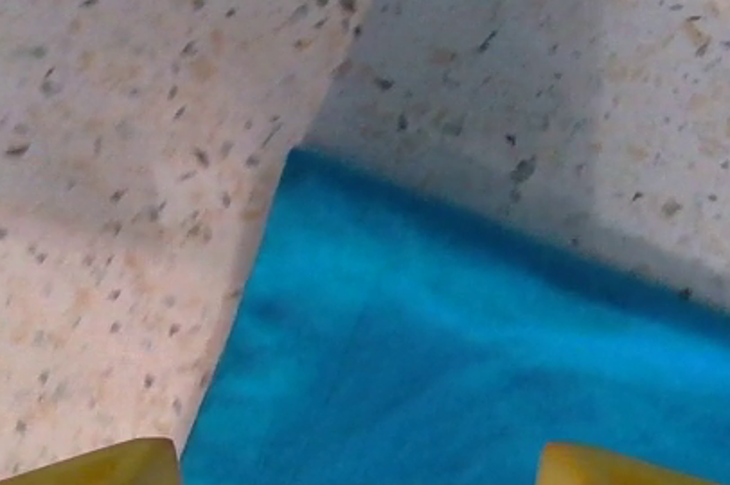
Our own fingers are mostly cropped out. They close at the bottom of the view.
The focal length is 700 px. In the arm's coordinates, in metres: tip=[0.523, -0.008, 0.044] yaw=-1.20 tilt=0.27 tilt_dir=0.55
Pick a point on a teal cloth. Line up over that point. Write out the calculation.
Teal cloth: at (414, 347)
Where the gripper would land: (363, 394)
Error right in the image ≈ 0.009 m
Error up in the image ≈ 0.008 m
Image right, in the arm's axes = (cos(yaw), sin(yaw)) = (cos(-1.20), sin(-1.20)) = (0.362, -0.932)
Image up, in the arm's axes = (-sin(yaw), cos(yaw)) = (0.932, 0.362)
Move = error right × image right + error up × image up = 0.009 × (0.362, -0.932) + 0.008 × (0.932, 0.362) = (0.011, -0.005) m
Goal = tip + move = (0.523, -0.008) + (0.011, -0.005) = (0.534, -0.013) m
Distance to move = √(0.011² + (-0.005)²) = 0.012 m
Lined up before the move (within 0.02 m)? 0.012 < 0.02, so yes
